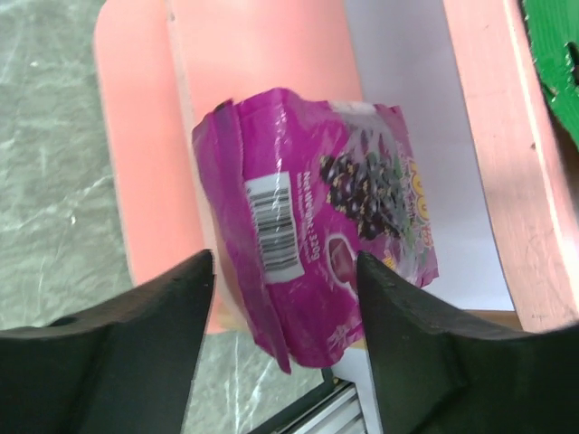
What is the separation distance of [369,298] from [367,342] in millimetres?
17

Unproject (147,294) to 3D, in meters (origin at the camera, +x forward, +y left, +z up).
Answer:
(0.095, 0.040, -0.021)

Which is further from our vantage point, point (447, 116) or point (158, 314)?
point (447, 116)

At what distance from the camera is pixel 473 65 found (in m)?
0.098

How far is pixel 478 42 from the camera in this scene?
0.097 m

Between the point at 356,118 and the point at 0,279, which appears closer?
the point at 356,118

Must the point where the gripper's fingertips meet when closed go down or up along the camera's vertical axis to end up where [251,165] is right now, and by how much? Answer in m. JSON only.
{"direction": "up", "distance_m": 0.041}

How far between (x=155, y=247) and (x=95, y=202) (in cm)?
7.3

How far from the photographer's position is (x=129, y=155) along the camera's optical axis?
0.353 metres

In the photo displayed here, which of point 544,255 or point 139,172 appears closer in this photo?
point 544,255

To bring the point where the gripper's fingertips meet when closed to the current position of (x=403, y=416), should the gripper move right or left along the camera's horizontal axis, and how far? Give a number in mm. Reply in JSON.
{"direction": "right", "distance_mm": 31}

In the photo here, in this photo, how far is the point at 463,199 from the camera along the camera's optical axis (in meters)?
0.373

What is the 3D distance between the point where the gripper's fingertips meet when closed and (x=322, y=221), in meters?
0.033

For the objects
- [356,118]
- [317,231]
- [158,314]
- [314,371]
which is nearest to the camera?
[158,314]

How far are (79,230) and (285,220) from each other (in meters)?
0.269

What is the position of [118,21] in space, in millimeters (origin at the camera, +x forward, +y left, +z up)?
(367, 185, 202)

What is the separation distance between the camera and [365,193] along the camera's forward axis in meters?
0.196

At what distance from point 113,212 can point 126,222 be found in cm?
3.0

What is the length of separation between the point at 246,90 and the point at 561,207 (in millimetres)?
206

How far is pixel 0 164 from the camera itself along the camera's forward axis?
308mm

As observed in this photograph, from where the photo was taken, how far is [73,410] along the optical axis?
0.062 meters

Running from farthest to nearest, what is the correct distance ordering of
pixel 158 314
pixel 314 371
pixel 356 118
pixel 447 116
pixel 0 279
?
pixel 314 371 → pixel 447 116 → pixel 0 279 → pixel 356 118 → pixel 158 314

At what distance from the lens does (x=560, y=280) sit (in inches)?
3.59

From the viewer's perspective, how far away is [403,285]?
104 mm

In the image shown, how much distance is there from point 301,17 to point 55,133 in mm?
255

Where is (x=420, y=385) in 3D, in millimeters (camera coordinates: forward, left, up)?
(72, -25, -35)

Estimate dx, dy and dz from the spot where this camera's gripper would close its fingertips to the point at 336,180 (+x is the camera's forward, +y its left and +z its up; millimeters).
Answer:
(33, -26, 36)
